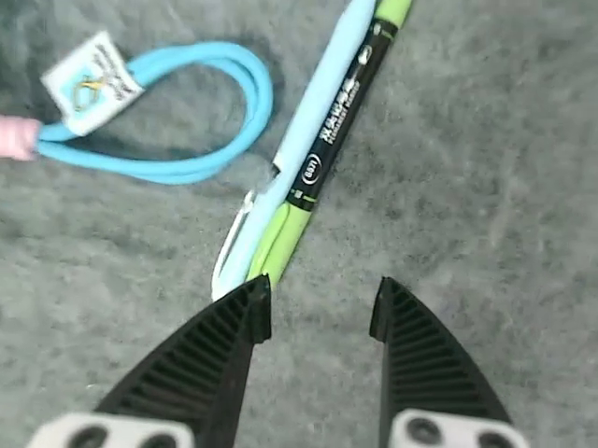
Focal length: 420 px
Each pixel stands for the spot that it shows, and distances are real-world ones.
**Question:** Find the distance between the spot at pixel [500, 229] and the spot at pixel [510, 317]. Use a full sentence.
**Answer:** The actual distance between the spot at pixel [500, 229] and the spot at pixel [510, 317] is close to 41 millimetres.

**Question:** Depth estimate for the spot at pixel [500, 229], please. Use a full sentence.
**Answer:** The distance between the lens and the spot at pixel [500, 229] is 180 millimetres.

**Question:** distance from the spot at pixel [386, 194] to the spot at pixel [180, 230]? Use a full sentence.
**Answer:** Taking depth into account, the spot at pixel [386, 194] and the spot at pixel [180, 230] are 88 millimetres apart.

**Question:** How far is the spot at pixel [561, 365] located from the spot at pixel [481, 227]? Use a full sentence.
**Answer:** The actual distance between the spot at pixel [561, 365] and the spot at pixel [481, 227] is close to 78 millimetres.

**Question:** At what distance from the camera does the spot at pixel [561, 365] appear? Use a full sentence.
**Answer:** In camera coordinates, the spot at pixel [561, 365] has a depth of 195 millimetres.

